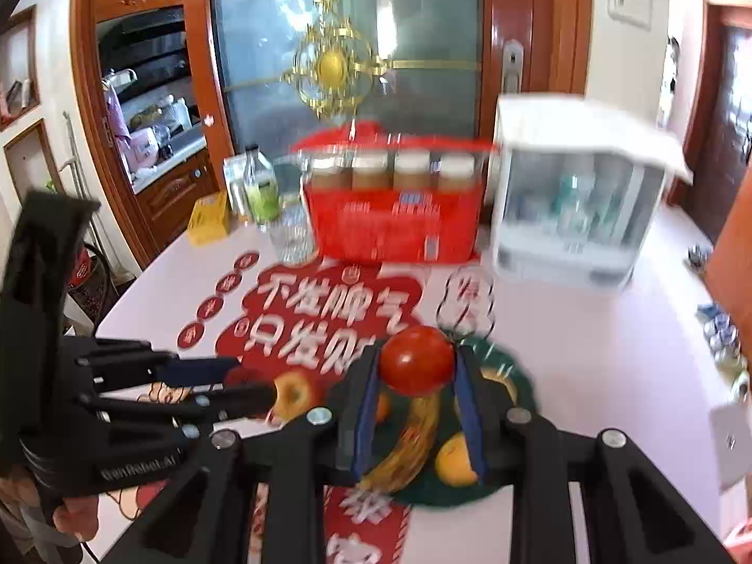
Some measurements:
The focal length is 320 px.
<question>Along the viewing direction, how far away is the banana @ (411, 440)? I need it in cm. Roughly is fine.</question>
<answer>Approximately 30 cm.</answer>
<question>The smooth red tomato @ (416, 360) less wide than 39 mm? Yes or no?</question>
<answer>Yes</answer>
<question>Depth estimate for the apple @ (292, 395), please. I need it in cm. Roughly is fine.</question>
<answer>33 cm from the camera.</answer>
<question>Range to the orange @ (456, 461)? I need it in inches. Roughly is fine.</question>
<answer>Its depth is about 11 in.</answer>
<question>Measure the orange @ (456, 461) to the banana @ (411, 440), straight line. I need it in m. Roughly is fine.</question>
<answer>Estimated: 0.05 m.</answer>
